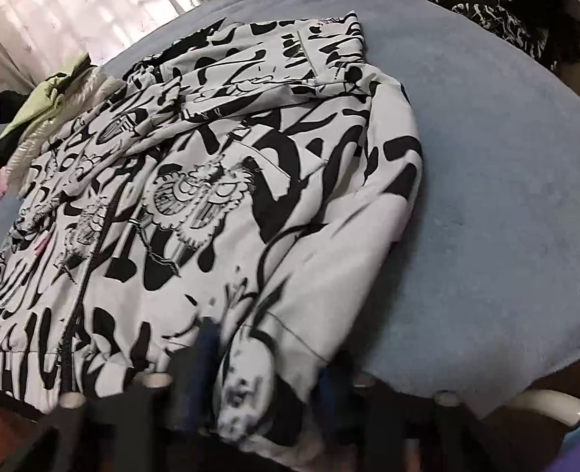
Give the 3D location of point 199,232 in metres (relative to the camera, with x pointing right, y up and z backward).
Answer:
(-0.056, 0.002, -0.173)

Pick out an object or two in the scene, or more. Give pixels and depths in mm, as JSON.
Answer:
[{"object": "jacket", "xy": [211, 188], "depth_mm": 203}]

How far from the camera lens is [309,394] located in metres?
0.083

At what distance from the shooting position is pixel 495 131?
0.551 feet

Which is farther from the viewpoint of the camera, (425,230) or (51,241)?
(51,241)

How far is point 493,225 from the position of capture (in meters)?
0.133

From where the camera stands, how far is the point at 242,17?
564mm

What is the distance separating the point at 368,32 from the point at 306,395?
0.421m

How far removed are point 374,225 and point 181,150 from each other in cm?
19.6

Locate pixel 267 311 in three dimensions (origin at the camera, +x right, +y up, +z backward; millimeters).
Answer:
(-8, -26, -97)

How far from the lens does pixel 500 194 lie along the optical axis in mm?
142

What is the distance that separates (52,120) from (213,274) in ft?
1.868

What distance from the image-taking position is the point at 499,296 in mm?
113

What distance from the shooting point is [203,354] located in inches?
3.49

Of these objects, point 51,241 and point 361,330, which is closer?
point 361,330

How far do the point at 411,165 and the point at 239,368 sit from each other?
11.0cm

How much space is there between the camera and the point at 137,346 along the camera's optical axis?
0.135 m
